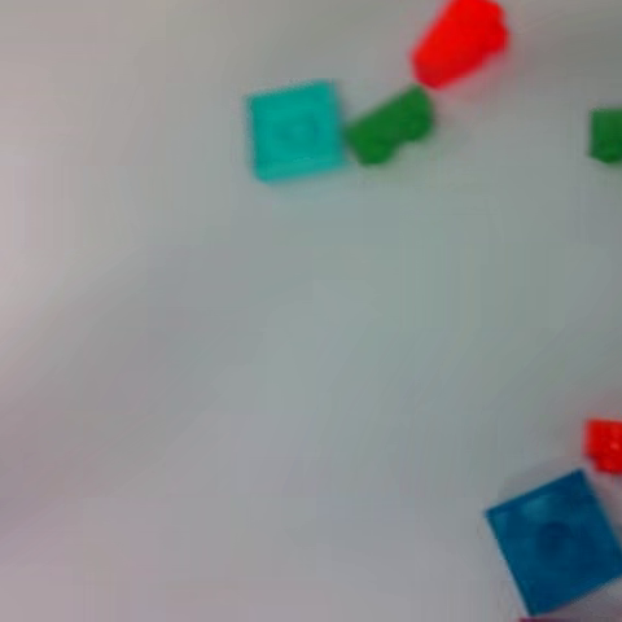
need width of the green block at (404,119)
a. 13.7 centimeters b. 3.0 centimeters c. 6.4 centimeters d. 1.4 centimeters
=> d. 1.4 centimeters
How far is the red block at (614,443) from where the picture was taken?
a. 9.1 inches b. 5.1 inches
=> a. 9.1 inches
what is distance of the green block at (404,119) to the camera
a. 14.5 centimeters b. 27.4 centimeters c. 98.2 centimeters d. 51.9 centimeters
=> b. 27.4 centimeters
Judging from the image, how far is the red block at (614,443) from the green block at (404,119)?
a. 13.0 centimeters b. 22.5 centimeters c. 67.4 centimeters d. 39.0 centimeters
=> a. 13.0 centimeters
